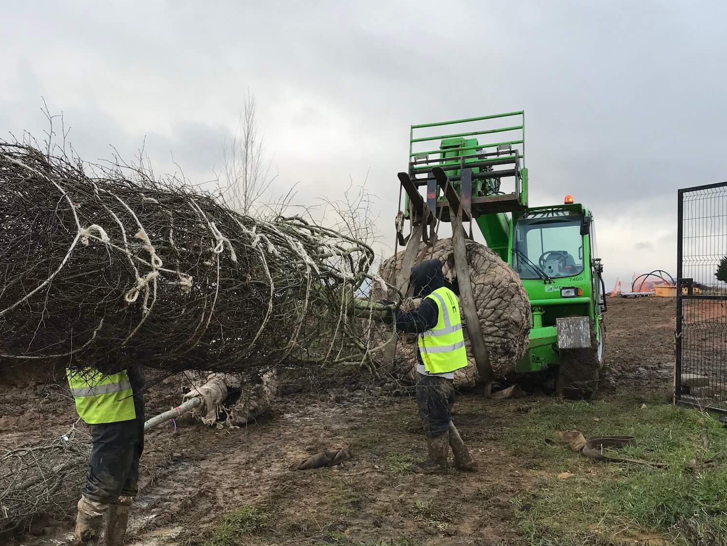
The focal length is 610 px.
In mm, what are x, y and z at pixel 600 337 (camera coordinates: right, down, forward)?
(3405, 945, 8987)

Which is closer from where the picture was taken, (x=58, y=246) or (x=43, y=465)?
(x=58, y=246)

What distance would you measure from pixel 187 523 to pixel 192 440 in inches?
96.9

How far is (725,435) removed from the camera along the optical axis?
6.09 meters

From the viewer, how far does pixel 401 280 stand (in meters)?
6.71

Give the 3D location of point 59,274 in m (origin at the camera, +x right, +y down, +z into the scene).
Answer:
(-1.25, 0.01, 2.41)

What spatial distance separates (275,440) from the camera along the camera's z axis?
6.58 m

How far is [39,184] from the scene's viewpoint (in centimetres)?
252

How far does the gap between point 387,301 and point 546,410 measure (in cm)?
359

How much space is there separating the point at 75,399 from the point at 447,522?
2.56 m

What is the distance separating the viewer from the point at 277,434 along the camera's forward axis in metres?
6.86

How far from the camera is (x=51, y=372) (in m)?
3.24

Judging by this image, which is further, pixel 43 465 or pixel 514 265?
pixel 514 265

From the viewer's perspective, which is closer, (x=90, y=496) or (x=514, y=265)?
(x=90, y=496)

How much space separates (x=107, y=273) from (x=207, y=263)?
17.4 inches

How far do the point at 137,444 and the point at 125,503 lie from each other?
0.36 m

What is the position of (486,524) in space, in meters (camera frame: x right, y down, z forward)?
(0.82, 1.69, 4.09)

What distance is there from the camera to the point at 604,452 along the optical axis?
5556 millimetres

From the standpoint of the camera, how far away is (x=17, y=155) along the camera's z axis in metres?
2.59

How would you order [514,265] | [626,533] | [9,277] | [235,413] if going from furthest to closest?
[514,265]
[235,413]
[626,533]
[9,277]

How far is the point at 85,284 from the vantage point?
8.03ft

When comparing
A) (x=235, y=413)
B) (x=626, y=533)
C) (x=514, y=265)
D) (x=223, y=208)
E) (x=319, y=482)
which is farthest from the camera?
(x=514, y=265)

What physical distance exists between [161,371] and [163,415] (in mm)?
1759
